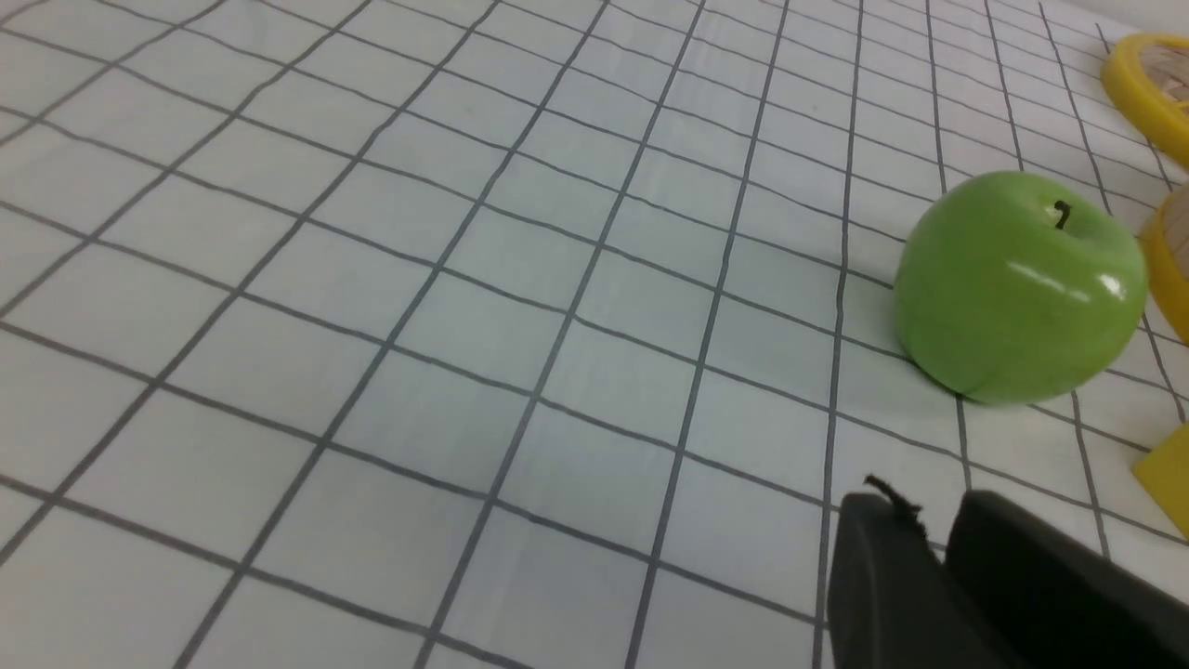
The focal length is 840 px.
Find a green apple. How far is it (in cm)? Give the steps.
Location: (1022, 275)
Opposite edges: (954, 390), (1078, 196)
Span in the image = √((1078 − 954)² + (390 − 196)²) = 230 px
Actual span ≈ 7.8 cm
Distance = focal length × actual span / span in the image = 840 × 7.8 / 230 = 28.5 cm
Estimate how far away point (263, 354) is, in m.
0.247
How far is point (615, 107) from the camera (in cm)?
38.8
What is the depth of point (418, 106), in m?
0.348
